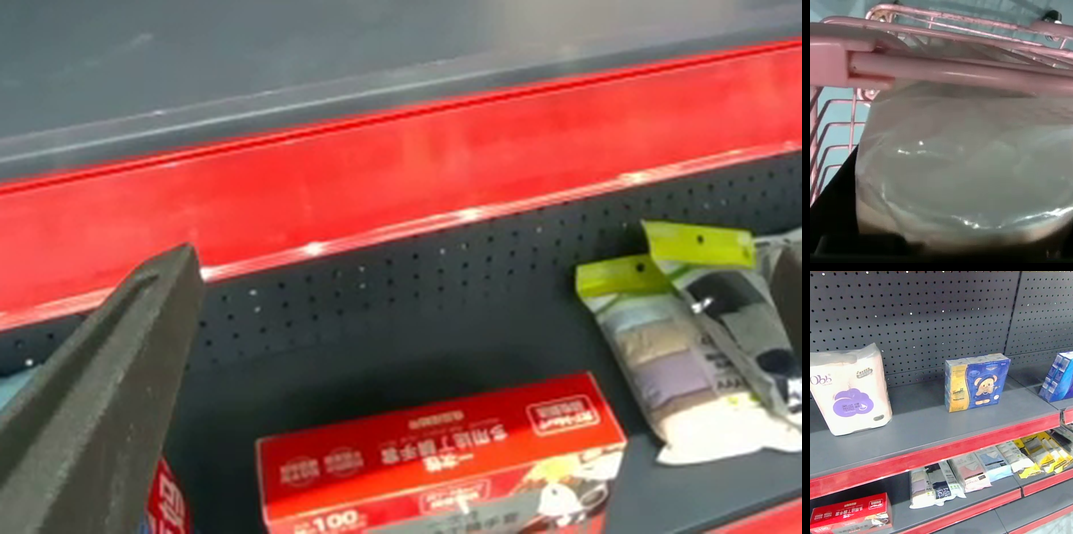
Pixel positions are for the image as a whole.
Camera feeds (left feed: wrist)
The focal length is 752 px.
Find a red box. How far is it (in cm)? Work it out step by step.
Pixel: (437, 482)
Edges: (264, 528), (625, 448)
Span in pixels = √((625 − 264)² + (528 − 448)²) = 370 px
Real span ≈ 23.9 cm
Distance = focal length × real span ÷ span in pixels = 752 × 23.9 ÷ 370 = 48.6 cm
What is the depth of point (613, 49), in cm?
24.7
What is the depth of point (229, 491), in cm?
61.4
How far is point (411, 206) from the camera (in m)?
0.240
